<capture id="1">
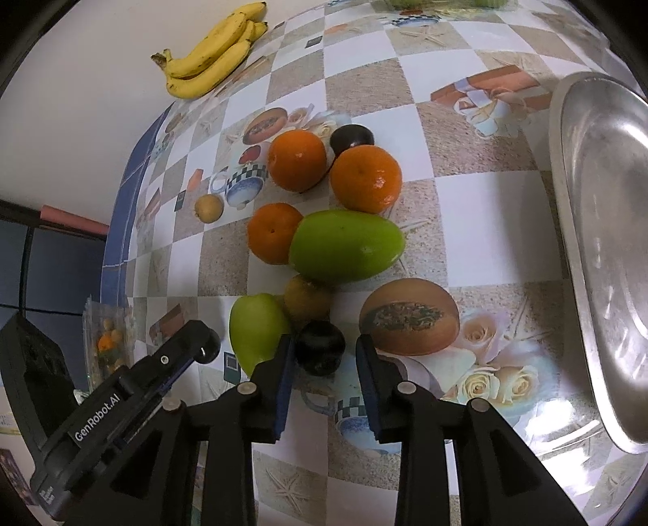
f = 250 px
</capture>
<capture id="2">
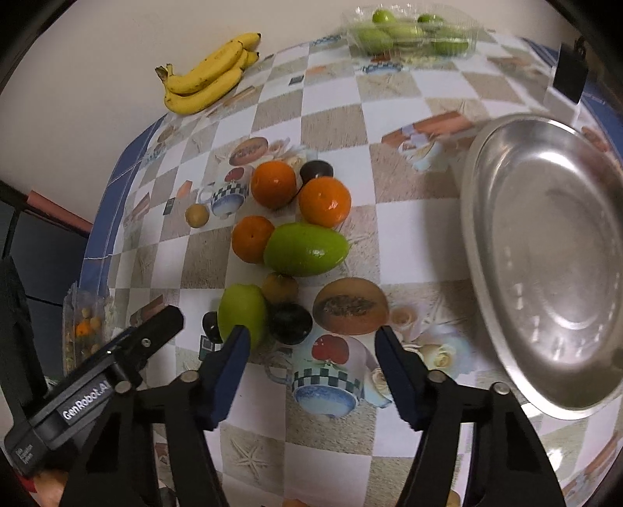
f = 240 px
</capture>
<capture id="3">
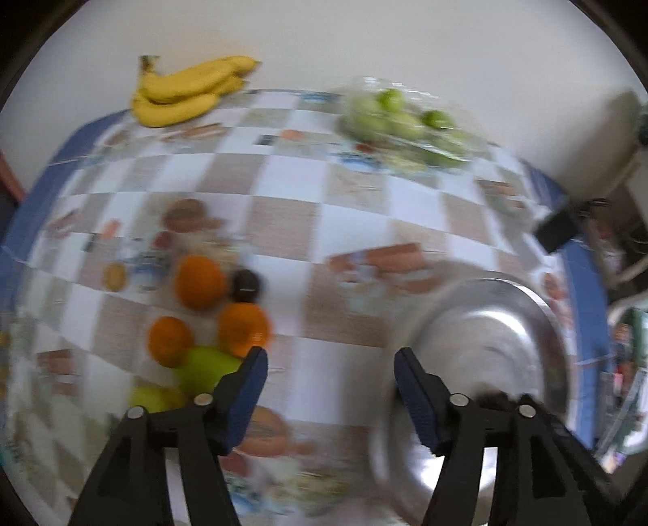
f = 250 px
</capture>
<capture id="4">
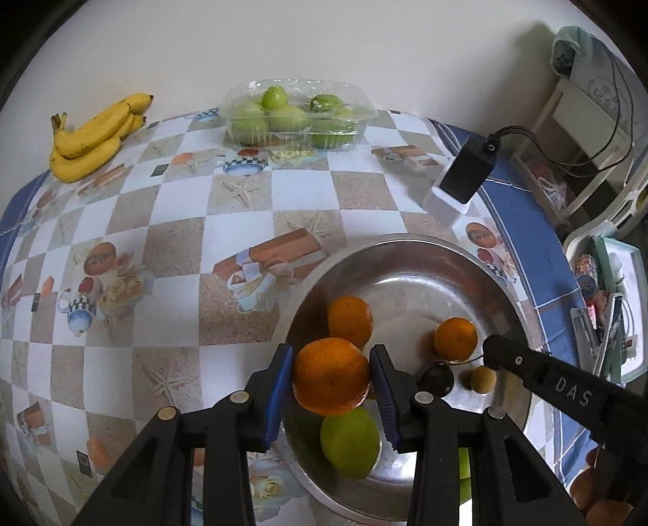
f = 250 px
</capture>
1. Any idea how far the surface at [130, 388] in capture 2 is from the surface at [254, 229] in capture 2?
13.5 cm
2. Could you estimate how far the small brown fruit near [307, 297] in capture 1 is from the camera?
12.5 cm
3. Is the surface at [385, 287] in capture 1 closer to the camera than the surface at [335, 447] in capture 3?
yes
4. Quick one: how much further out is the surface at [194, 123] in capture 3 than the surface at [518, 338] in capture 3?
7.2 cm
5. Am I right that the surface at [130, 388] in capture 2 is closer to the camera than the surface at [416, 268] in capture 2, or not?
yes
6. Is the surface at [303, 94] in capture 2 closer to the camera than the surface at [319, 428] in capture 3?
no
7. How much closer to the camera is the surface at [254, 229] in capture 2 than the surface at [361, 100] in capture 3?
7.4 cm
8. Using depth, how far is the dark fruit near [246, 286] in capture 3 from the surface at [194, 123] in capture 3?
29.0 cm
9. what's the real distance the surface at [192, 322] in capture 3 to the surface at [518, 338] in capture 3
30.2 cm
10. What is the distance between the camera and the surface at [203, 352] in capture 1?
15.3 cm
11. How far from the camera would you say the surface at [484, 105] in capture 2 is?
15.0 cm
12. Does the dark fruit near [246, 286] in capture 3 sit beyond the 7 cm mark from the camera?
yes
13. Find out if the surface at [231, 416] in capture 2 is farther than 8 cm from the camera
yes
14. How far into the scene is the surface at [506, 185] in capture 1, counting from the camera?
10.0 cm
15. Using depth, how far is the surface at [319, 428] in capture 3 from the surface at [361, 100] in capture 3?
34.7 cm
